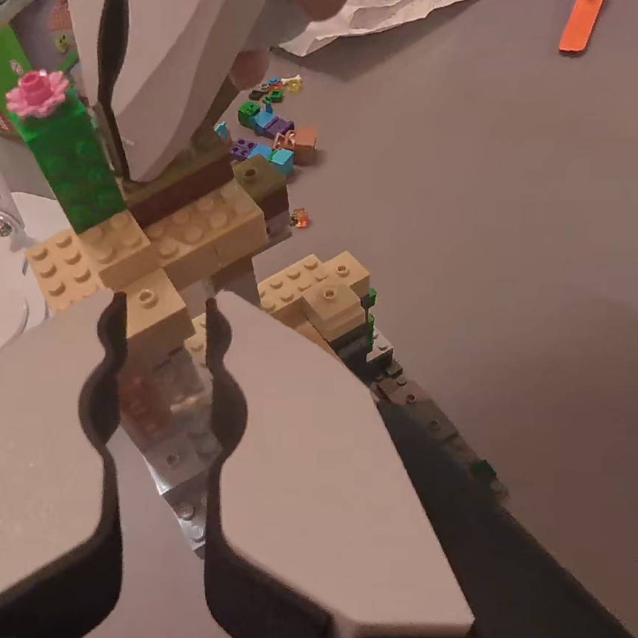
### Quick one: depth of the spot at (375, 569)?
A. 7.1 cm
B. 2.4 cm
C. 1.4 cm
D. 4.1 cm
A

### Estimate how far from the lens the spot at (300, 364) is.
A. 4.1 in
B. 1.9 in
A

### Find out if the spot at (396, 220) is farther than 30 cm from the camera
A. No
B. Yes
B

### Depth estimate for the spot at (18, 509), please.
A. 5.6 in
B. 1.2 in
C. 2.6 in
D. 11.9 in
C

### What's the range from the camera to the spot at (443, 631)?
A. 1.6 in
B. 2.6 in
B

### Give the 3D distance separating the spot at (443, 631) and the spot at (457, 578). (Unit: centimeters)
0.7 cm

